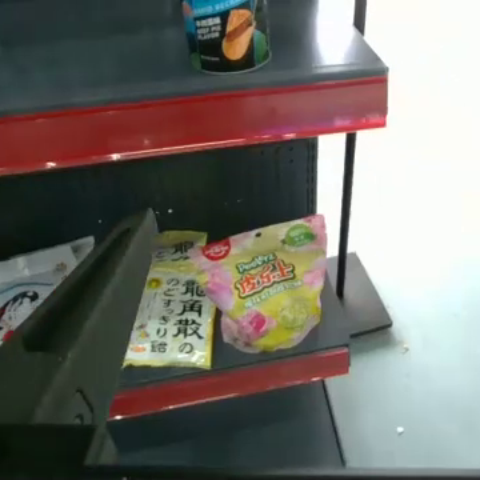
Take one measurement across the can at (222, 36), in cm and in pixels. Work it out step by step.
Actual size: about 6.1 cm
Endpoints: (187, 36), (268, 36)
Size in pixels = 268 - 187 = 81 px
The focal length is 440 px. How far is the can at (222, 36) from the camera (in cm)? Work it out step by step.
Distance = focal length * actual size / size in pixels = 440 * 6.1 / 81 = 33.1 cm
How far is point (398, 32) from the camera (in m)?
2.654
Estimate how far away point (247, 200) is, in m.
0.810
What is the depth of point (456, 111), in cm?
204.8
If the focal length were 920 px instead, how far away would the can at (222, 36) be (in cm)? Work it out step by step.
Distance = focal length * actual size / size in pixels = 920 * 6.1 / 81 = 69.3 cm
